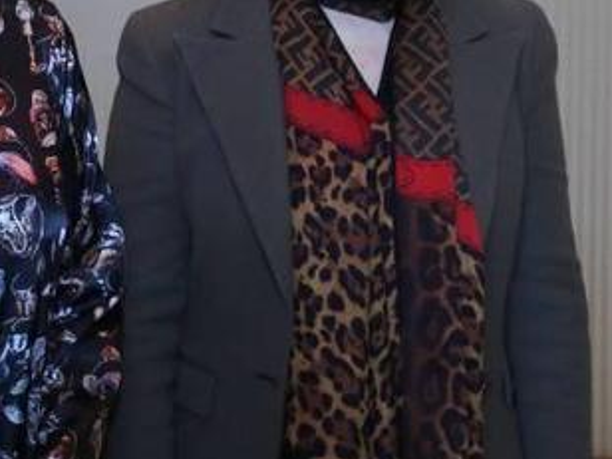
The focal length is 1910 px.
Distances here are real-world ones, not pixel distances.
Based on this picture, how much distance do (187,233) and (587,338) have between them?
46cm

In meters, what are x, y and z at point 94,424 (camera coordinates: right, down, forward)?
(-0.20, 0.19, 1.82)

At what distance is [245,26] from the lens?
202 cm

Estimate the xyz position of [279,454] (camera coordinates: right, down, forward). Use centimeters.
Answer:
(-3, 23, 196)

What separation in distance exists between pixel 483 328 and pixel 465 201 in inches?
5.2

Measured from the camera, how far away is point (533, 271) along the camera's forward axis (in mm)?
2069

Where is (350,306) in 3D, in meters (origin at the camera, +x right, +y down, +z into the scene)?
(0.04, 0.08, 1.96)

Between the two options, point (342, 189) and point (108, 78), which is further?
point (108, 78)

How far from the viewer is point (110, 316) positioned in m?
1.84

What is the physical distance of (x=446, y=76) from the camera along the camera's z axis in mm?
2024

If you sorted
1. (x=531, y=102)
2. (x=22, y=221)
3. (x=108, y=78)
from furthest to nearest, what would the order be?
(x=108, y=78), (x=531, y=102), (x=22, y=221)

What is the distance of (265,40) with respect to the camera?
6.60 ft

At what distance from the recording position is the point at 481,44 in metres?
2.06

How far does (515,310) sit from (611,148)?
2.76m

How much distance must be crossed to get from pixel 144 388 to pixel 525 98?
1.68 feet

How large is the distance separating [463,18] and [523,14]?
0.24 feet

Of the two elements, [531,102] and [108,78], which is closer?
[531,102]

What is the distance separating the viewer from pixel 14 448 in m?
1.77

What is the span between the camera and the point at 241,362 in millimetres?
1962

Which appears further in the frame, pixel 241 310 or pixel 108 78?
pixel 108 78

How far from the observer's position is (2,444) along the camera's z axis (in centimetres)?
176

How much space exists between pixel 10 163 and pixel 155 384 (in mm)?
346

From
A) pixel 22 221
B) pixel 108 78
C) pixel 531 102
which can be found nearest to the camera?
pixel 22 221
